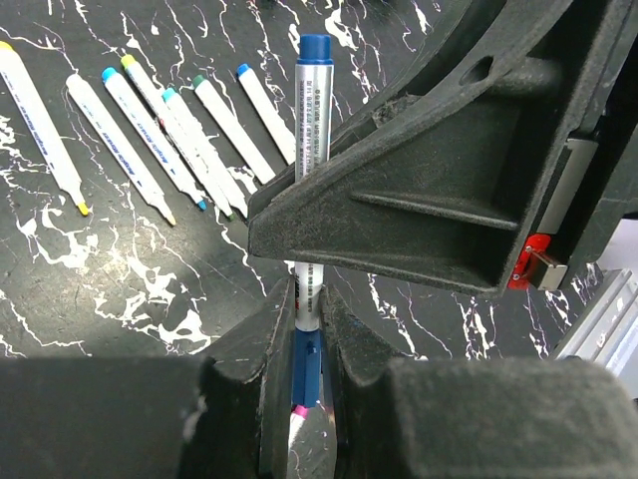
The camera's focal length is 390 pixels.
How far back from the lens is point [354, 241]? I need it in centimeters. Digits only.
12.3
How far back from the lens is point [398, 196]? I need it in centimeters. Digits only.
11.6
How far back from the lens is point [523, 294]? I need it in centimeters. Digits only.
43.6
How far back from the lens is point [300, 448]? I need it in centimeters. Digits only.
28.3
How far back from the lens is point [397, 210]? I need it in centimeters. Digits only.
11.9
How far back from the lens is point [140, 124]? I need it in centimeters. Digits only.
26.1
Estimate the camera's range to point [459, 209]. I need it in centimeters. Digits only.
11.4
